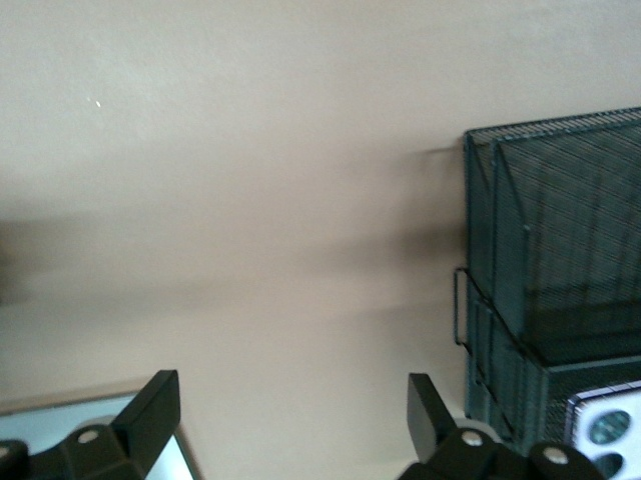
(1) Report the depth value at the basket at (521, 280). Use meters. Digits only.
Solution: 0.27
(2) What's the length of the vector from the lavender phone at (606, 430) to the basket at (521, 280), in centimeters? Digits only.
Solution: 12
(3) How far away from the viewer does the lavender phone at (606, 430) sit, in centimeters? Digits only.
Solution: 27
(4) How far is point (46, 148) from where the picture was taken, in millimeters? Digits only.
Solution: 353
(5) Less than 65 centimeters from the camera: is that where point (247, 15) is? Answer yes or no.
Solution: Yes
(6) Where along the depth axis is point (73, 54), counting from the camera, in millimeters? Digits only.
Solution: 327
